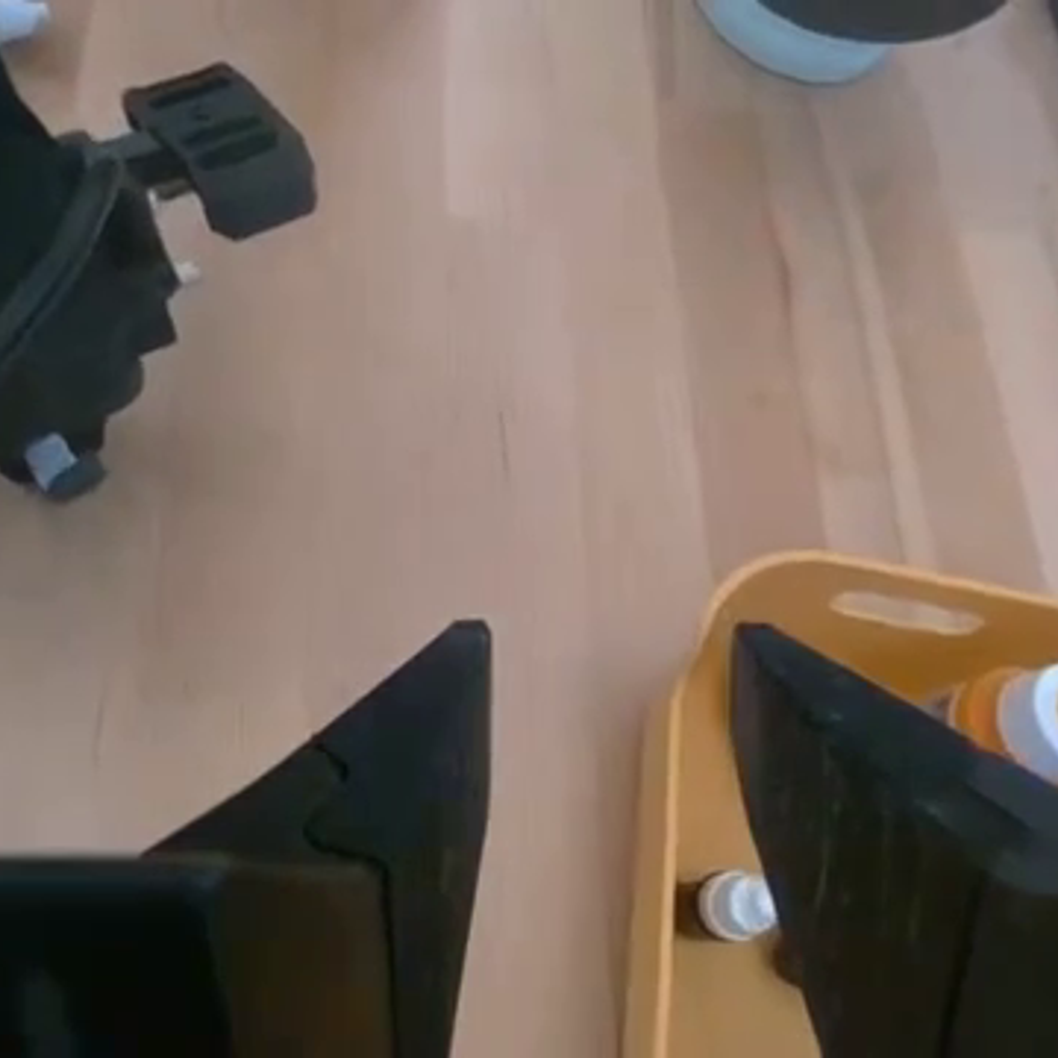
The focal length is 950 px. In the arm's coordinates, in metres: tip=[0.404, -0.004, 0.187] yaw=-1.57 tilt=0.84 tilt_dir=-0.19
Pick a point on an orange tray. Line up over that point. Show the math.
Orange tray: at (703, 800)
Going straight down, the gripper lands at: (408, 877)
Gap right in the image ≈ 0.094 m
Gap up in the image ≈ 0.025 m
Image right, in the arm's axes = (cos(yaw), sin(yaw)) = (cos(-1.57), sin(-1.57)) = (0.001, -1.000)
Image up, in the arm's axes = (-sin(yaw), cos(yaw)) = (1.000, 0.001)
Move = gap right × image right + gap up × image up = 0.094 × (0.001, -1.000) + 0.025 × (1.000, 0.001) = (0.025, -0.094) m
Target = tip + move = (0.404, -0.004) + (0.025, -0.094) = (0.429, -0.098) m
Length of the move = √(0.025² + (-0.094)²) = 0.097 m
Lined up before moving (within 0.02 m)? 0.097 ≥ 0.02, so no
